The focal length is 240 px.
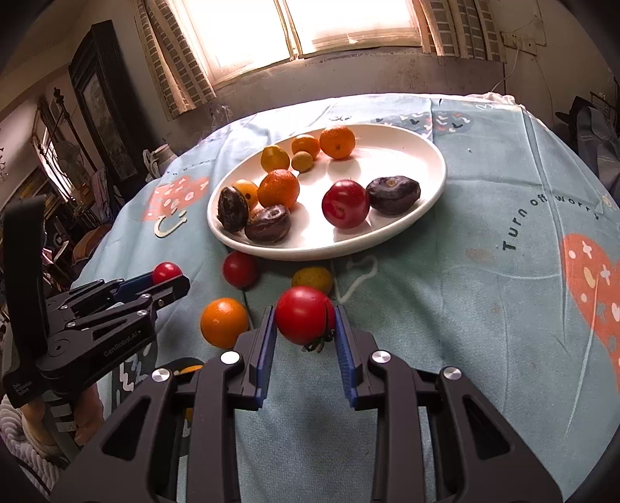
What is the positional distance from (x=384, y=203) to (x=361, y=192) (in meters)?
0.02

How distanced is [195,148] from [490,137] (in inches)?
26.73

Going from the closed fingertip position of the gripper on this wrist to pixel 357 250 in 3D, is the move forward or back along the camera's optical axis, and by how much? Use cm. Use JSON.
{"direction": "forward", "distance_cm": 2.8}

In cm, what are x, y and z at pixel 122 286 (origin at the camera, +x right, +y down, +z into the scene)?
(-15.6, 2.8, 15.5)

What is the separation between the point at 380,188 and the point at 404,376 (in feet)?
0.51

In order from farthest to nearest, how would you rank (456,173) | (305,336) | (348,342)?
(456,173)
(305,336)
(348,342)

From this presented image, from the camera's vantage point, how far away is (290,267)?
0.635 feet

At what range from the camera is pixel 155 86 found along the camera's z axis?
0.81 meters

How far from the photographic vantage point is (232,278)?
18.4 centimetres

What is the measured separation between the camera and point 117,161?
48.70 inches

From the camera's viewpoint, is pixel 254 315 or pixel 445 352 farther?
pixel 254 315

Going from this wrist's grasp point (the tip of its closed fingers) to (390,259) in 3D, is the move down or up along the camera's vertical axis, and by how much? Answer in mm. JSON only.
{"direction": "up", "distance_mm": 31}

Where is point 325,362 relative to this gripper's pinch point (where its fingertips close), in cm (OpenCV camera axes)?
(1.0, 3.1, 0.5)

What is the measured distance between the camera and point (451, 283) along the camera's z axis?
13.8 centimetres

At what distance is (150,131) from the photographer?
1.22 m

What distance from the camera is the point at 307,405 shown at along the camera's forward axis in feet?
0.39

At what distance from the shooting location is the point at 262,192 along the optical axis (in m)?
0.23

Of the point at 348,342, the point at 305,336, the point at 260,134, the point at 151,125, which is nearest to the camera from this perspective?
the point at 348,342

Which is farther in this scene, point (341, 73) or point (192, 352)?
point (341, 73)

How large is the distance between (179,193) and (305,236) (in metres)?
0.28

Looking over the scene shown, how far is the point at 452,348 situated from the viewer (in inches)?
4.36

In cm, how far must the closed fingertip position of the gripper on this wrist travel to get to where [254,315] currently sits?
6.1

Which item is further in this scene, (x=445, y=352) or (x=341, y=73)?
(x=341, y=73)

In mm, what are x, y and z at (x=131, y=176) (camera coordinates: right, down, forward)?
(-1251, -542, 1299)

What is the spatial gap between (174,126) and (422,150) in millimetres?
1524

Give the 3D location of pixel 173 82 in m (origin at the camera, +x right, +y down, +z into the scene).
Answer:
(-0.628, -0.798, 0.774)

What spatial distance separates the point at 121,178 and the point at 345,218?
6.416 feet
